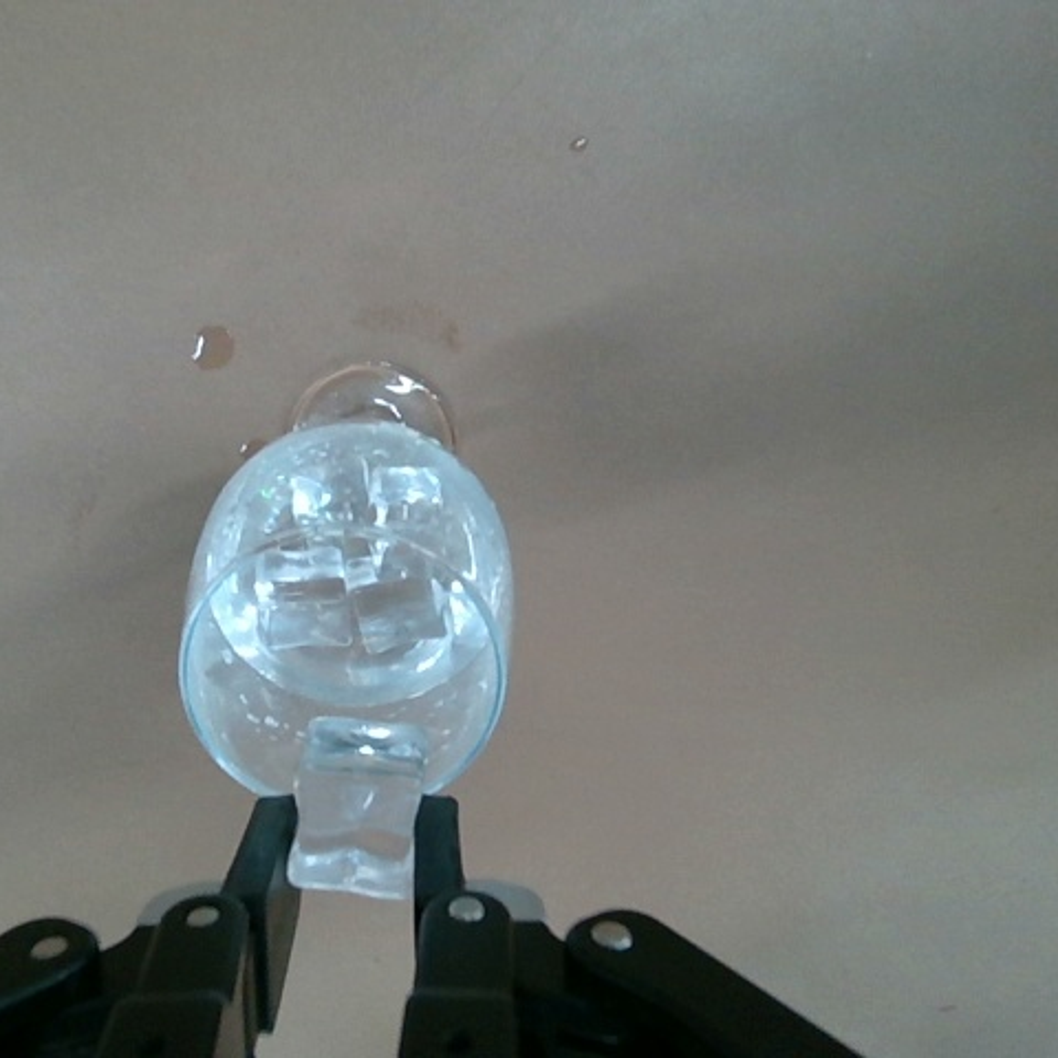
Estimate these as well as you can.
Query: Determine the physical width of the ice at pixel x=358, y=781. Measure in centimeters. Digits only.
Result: 2.2
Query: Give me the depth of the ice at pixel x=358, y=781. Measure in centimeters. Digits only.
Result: 15.7
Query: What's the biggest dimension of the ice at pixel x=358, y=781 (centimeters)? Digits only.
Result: 3.1
